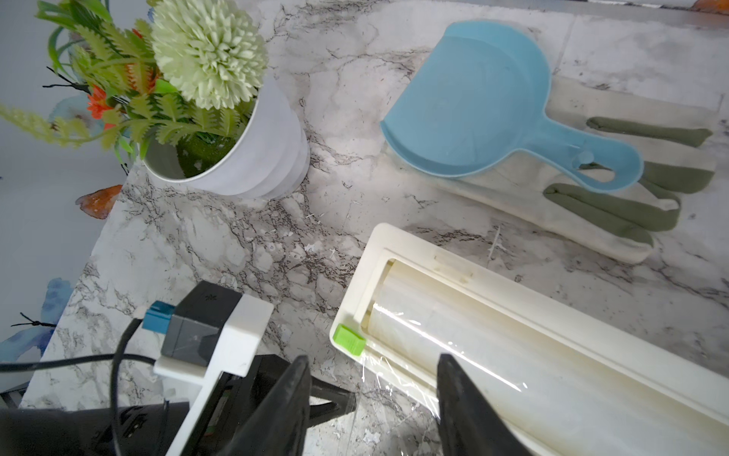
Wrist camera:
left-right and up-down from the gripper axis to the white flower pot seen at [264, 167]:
Left by 9.1 cm, then up by 3.1 cm.
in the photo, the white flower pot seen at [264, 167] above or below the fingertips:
Above.
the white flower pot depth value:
22.6 cm.
